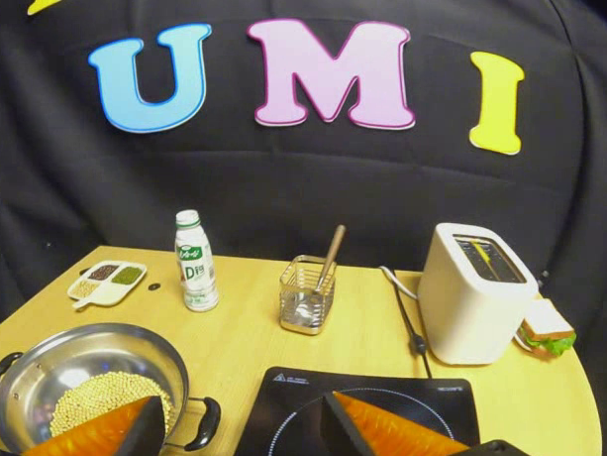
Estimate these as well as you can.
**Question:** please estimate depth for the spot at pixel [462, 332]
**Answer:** roughly 40.1 centimeters

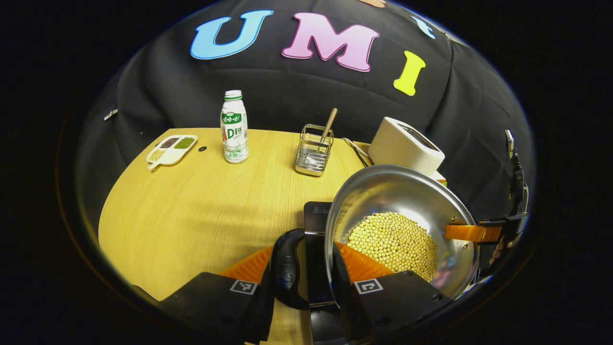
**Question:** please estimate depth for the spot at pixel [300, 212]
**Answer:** roughly 29.3 centimeters

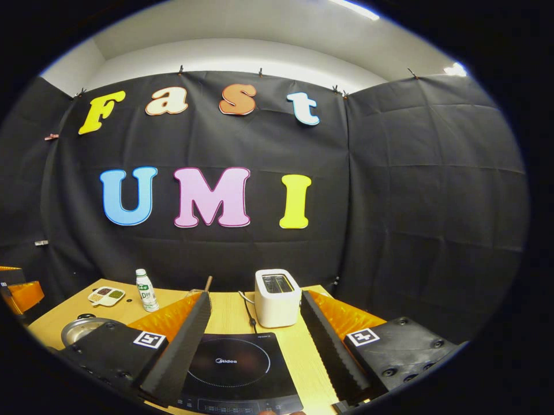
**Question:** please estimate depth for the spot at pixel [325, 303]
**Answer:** roughly 11.5 centimeters

